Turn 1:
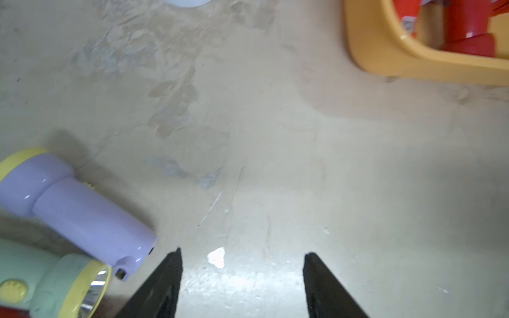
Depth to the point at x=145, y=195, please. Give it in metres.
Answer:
It's roughly 0.193 meters from the lens.
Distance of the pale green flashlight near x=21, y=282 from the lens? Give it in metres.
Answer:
0.141 meters from the camera.
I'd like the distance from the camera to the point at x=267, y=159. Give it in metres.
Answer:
0.218 meters.
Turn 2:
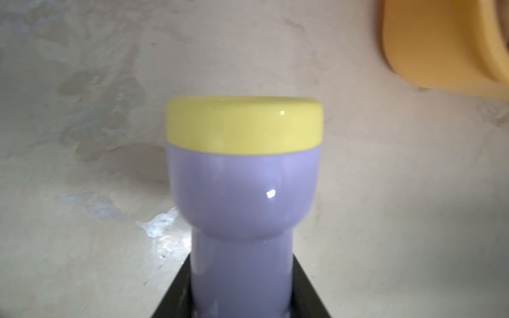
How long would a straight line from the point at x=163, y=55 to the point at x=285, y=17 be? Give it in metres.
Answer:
Somewhere around 0.088 meters.
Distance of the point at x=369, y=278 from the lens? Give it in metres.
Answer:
0.198 meters from the camera.
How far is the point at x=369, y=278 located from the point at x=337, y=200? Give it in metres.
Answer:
That's roughly 0.081 meters.
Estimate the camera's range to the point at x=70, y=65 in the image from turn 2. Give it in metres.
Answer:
0.114 meters or so.
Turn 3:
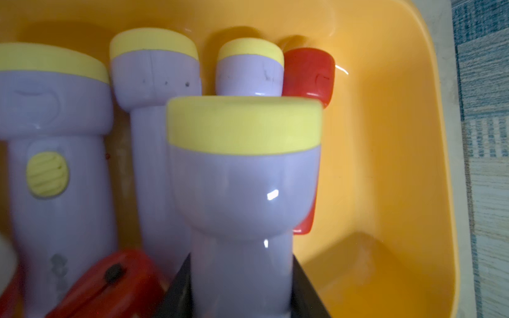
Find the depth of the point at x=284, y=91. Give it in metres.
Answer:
Roughly 0.136 meters from the viewpoint.
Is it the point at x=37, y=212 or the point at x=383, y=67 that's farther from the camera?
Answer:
It would be the point at x=383, y=67.
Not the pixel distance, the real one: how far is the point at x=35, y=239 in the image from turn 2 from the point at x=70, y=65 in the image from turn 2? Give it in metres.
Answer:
Roughly 0.101 meters in a straight line.
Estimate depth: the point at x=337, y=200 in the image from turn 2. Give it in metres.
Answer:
About 0.176 meters from the camera.
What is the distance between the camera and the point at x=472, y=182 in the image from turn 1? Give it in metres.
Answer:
0.266 meters from the camera.
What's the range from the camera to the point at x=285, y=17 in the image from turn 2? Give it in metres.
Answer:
0.142 meters.
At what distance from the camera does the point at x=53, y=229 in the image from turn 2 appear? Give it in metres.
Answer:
Maybe 0.125 meters.
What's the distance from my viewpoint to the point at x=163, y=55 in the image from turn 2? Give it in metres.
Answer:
That's 0.126 meters.
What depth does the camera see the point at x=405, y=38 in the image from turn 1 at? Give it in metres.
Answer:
The depth is 0.172 meters.
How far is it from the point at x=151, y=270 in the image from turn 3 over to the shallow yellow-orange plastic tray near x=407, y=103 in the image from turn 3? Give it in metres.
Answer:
Approximately 0.212 meters.
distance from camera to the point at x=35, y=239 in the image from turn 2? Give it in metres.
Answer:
It's about 0.124 meters away.
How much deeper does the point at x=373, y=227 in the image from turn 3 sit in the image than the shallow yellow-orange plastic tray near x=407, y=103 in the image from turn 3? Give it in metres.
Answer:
My estimate is 0.046 meters.
